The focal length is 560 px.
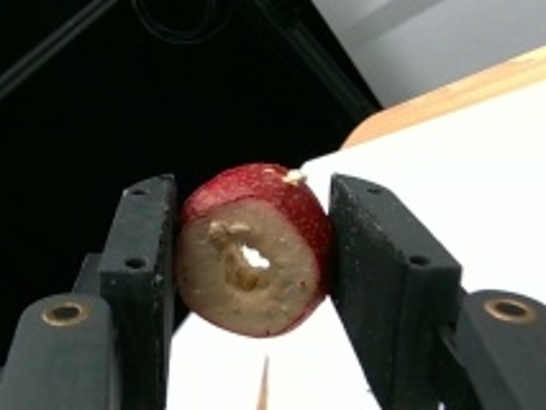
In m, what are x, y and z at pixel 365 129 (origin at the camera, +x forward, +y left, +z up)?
(0.616, -0.097, 0.082)

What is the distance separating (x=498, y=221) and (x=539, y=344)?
0.867ft

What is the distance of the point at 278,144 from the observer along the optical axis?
5.140 feet

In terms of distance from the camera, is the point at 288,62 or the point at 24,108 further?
the point at 288,62

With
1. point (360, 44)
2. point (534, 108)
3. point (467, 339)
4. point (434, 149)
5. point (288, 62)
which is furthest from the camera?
point (360, 44)

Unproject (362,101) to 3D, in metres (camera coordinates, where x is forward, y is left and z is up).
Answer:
(1.542, -0.237, 0.282)

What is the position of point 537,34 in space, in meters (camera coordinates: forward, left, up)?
(1.460, -0.651, 0.427)

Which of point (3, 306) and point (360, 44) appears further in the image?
point (360, 44)

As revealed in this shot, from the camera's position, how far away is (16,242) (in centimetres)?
116.7

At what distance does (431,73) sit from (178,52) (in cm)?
74.9

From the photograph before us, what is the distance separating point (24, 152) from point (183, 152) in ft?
1.297

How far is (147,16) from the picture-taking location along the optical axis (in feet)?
4.547

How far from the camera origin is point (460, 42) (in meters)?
1.577

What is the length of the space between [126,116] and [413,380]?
4.375 feet

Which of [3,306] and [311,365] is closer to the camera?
[311,365]

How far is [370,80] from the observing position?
1810 mm

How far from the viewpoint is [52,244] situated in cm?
121.1

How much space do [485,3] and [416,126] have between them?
1.162m

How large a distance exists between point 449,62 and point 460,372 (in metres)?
1.682

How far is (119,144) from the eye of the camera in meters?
1.319

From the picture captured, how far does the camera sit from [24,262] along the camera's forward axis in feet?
3.848

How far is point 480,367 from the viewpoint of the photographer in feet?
0.217

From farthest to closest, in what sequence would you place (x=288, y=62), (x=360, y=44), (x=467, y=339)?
1. (x=360, y=44)
2. (x=288, y=62)
3. (x=467, y=339)
